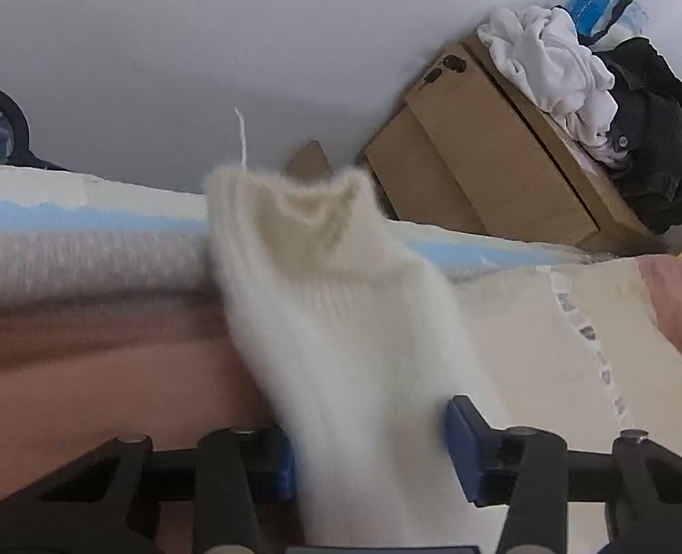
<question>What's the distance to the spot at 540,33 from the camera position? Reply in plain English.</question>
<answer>The z-distance from the camera to the spot at 540,33 is 65.2 centimeters.</answer>
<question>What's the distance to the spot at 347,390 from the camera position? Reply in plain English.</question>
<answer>The z-distance from the camera to the spot at 347,390 is 14.5 centimeters.</answer>
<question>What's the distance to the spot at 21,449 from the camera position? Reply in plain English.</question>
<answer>The z-distance from the camera to the spot at 21,449 is 10.7 centimeters.</answer>
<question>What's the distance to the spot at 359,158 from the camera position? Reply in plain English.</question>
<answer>The z-distance from the camera to the spot at 359,158 is 99.9 centimeters.</answer>
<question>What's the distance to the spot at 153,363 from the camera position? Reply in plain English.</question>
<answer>The z-distance from the camera to the spot at 153,363 is 15.0 centimeters.</answer>
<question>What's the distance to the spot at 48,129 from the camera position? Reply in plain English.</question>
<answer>The z-distance from the camera to the spot at 48,129 is 68.2 centimeters.</answer>
